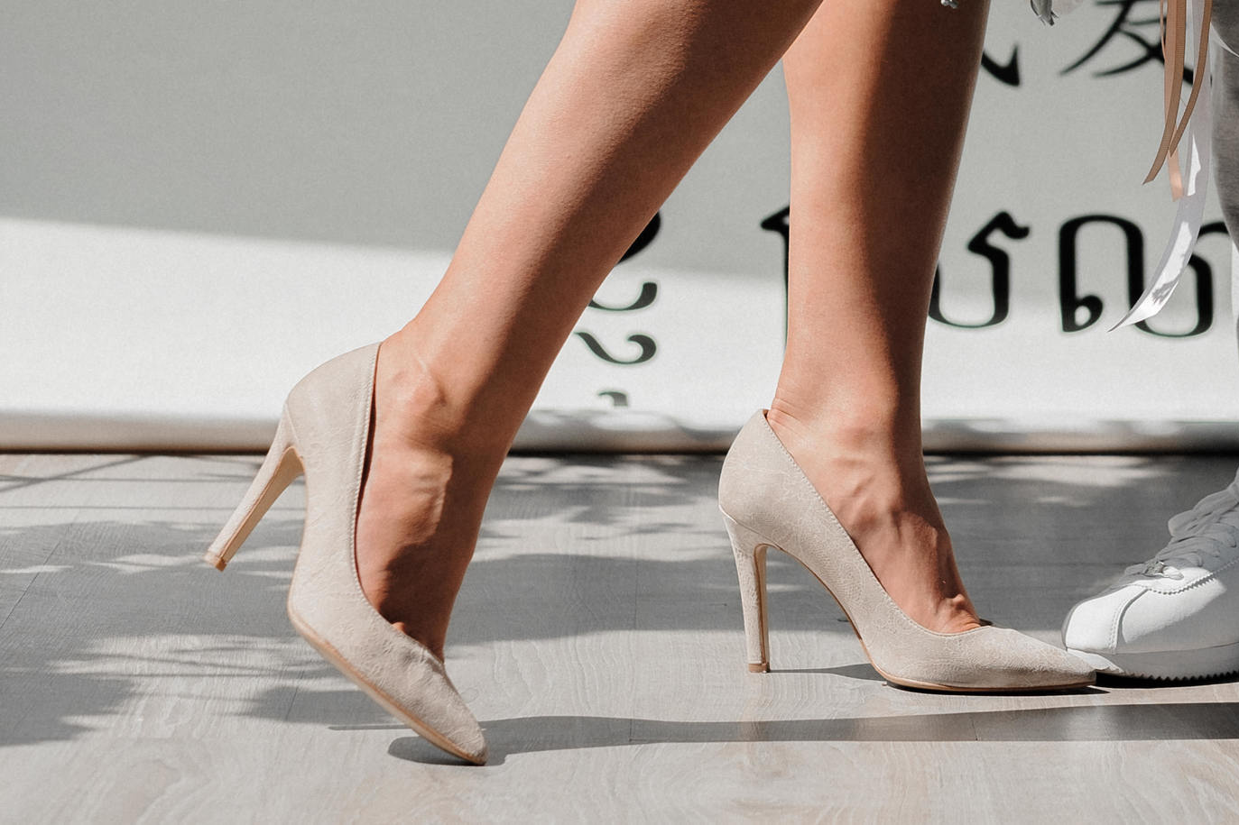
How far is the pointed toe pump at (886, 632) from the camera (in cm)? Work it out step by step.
Edges: (748, 420), (1087, 685)
Real size ≈ 28.0 cm
Apparent size = sqrt((1087 - 748)^2 + (685 - 420)^2) = 430 px
Focal length ≈ 5390 px
Depth = focal length * real size / apparent size = 5390 * 28.0 / 430 = 351.0 cm
